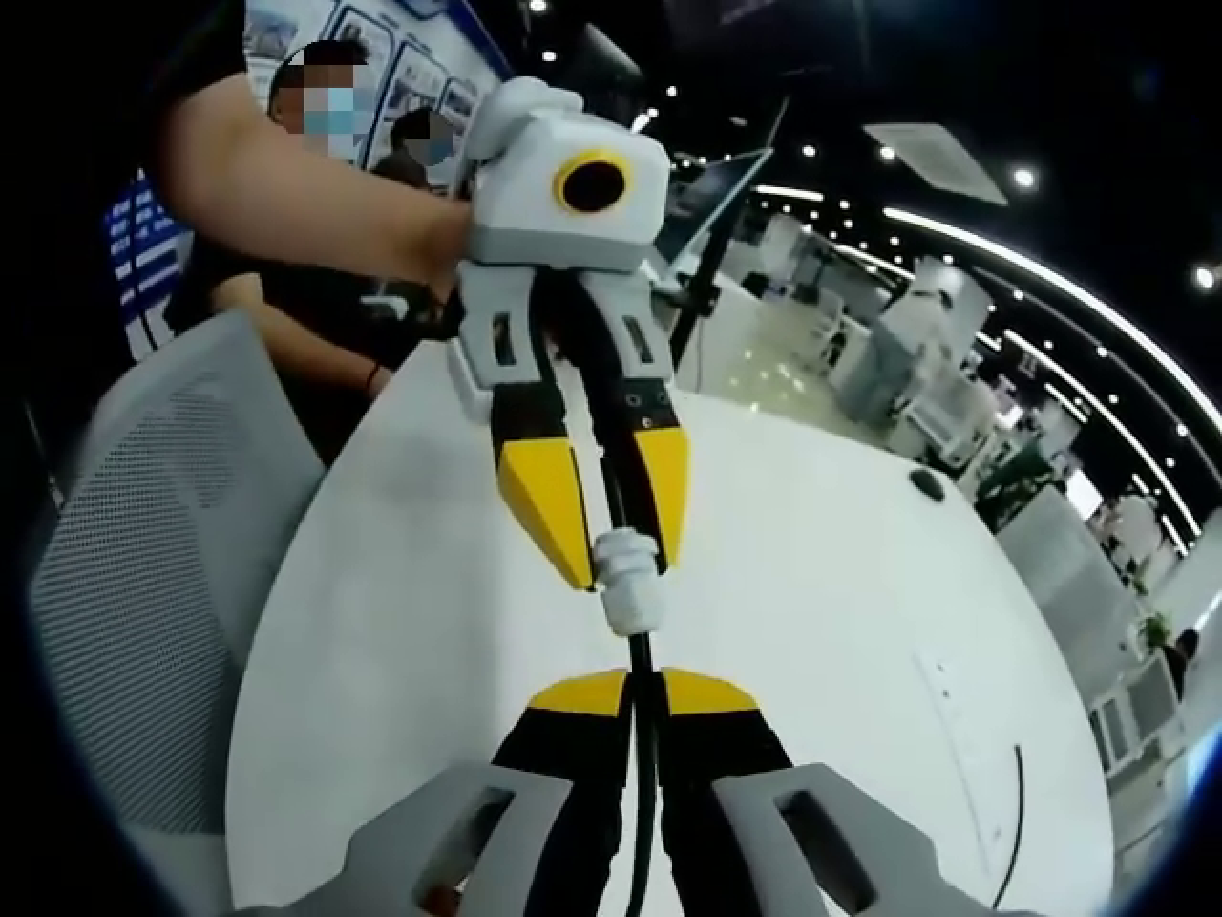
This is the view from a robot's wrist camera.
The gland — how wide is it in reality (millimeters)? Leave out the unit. 17
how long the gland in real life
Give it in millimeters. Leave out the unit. 32
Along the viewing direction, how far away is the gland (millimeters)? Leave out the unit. 114
